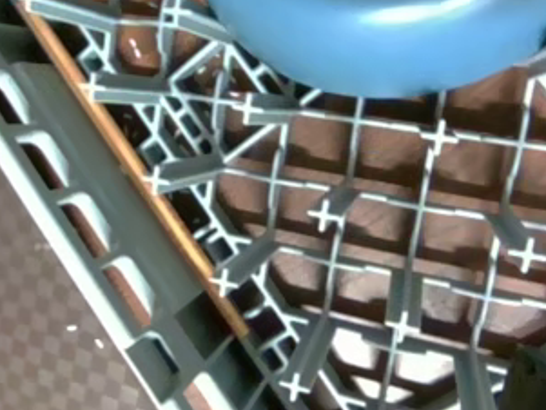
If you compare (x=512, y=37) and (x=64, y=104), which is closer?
(x=512, y=37)

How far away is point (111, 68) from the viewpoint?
0.335m

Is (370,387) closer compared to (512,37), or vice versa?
(512,37)

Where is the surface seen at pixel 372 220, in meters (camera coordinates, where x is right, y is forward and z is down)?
(0.052, 0.324, 0.008)

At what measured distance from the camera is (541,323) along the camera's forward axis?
310 millimetres

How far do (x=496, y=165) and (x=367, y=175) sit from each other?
0.063m

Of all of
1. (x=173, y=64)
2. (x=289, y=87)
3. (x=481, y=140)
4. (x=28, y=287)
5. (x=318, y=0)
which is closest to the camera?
(x=318, y=0)

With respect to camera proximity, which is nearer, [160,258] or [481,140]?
[481,140]

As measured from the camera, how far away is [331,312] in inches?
13.28

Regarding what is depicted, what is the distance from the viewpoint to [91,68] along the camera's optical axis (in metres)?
0.340

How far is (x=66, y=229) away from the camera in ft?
0.876

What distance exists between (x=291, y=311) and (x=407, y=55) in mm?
162

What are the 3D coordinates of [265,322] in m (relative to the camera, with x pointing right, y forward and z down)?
(-0.005, 0.341, 0.067)

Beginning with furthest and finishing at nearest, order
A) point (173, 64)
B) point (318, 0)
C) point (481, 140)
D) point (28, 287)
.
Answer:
point (28, 287) > point (173, 64) > point (481, 140) > point (318, 0)

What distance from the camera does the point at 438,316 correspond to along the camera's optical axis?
325 millimetres

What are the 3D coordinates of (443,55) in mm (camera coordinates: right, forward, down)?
(63, 227, -56)

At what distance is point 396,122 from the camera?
30.2 centimetres

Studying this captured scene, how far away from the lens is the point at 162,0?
33.6 centimetres

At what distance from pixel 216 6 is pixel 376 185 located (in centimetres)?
12.9

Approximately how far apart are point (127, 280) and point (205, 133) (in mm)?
93

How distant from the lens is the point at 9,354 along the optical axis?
0.398 metres

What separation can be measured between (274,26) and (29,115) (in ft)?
0.467

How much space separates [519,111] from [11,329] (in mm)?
340
